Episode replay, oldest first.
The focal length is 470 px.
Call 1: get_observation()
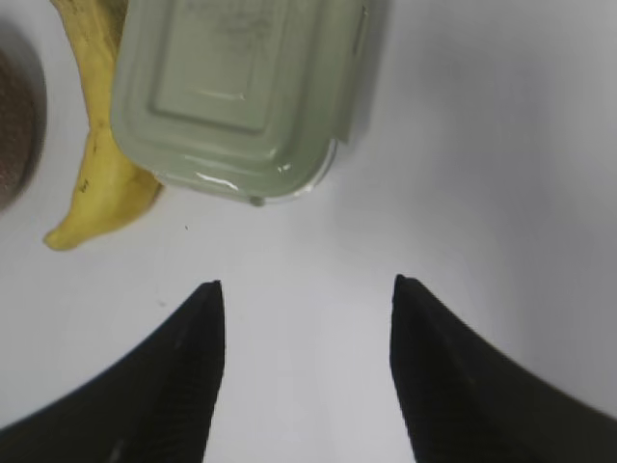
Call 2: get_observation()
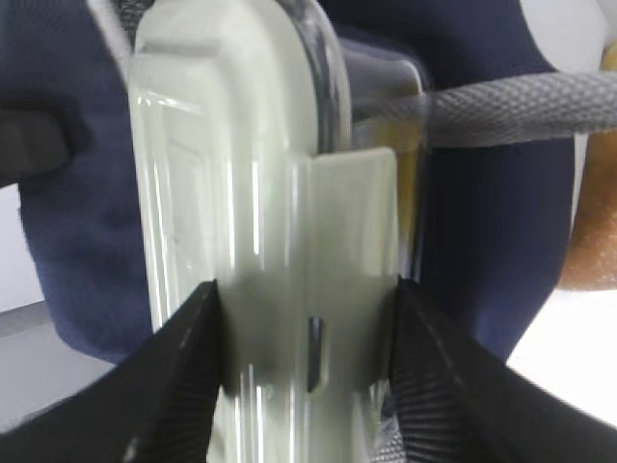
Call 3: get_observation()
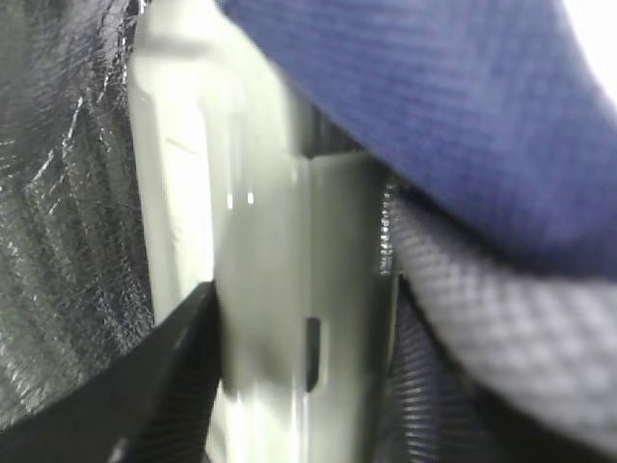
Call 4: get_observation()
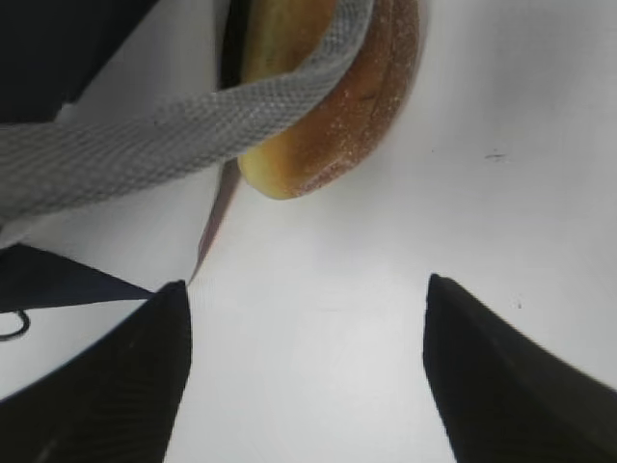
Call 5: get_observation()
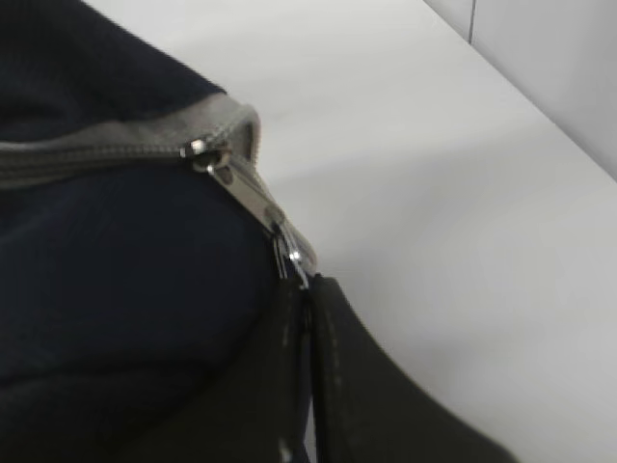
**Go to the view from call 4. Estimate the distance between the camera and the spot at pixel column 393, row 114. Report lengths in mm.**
192 mm.

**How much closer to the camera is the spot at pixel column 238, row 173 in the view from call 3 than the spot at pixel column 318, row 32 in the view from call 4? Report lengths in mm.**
65 mm.

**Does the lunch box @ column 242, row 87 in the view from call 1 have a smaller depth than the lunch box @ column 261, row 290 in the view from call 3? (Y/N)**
N.

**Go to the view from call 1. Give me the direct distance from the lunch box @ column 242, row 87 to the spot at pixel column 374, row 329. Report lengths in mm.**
130 mm.

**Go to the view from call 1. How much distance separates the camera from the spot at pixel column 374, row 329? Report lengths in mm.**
233 mm.

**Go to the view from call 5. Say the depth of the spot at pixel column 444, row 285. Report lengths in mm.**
276 mm.

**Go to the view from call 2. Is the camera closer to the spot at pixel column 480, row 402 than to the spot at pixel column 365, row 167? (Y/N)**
Y.

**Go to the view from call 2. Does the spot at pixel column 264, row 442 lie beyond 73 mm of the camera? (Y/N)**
Y.

